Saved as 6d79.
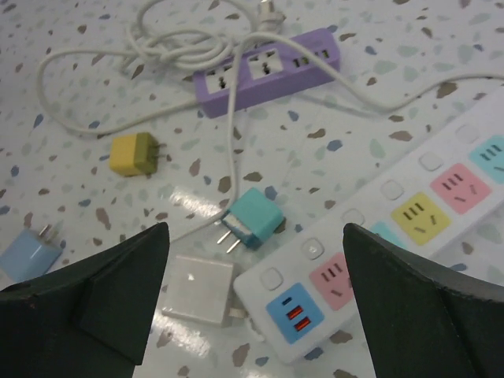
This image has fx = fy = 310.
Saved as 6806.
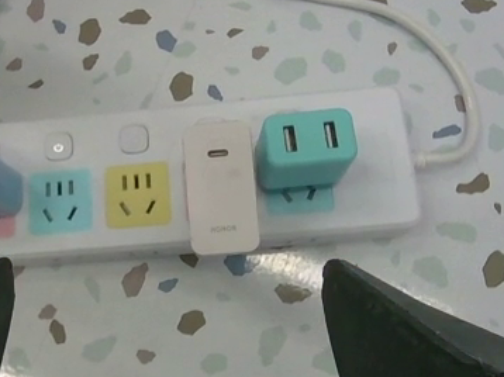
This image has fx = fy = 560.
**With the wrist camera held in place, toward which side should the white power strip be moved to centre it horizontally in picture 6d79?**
Left

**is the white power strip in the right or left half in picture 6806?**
Left

